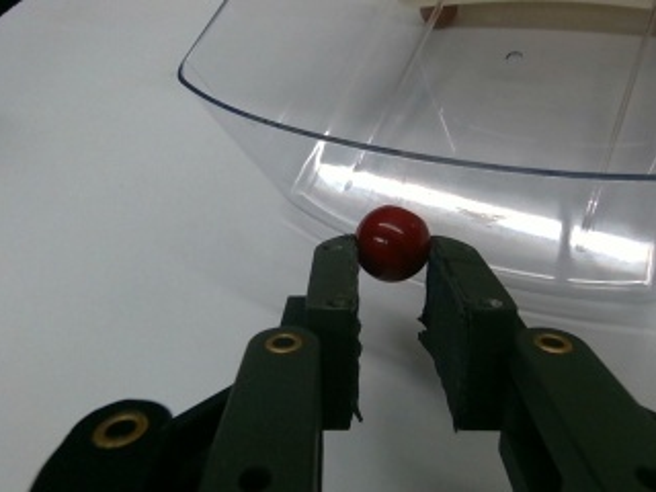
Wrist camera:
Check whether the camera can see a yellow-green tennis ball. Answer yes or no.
no
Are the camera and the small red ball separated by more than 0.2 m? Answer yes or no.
no
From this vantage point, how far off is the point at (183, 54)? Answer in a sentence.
That's 0.259 m.
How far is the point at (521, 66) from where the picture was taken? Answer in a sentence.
The point at (521, 66) sits about 0.172 m away.
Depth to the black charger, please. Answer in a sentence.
I can't spot any black charger.
